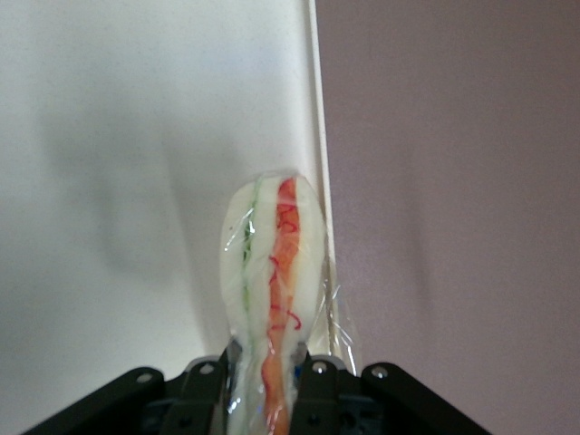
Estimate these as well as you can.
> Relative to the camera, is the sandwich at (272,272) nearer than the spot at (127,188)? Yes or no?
yes
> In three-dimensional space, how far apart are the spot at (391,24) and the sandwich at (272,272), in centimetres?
A straight line from the spot at (391,24) to the sandwich at (272,272) would be 15.8 centimetres long.
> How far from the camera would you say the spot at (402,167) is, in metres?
From the viewpoint of this photo, the spot at (402,167) is 0.205 metres away.
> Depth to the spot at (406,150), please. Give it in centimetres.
From the viewpoint of this photo, the spot at (406,150) is 20.4 centimetres away.
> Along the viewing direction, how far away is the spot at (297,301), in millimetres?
From where the picture was taken, the spot at (297,301) is about 133 millimetres away.
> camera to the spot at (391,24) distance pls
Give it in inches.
The spot at (391,24) lies at roughly 7.8 inches from the camera.
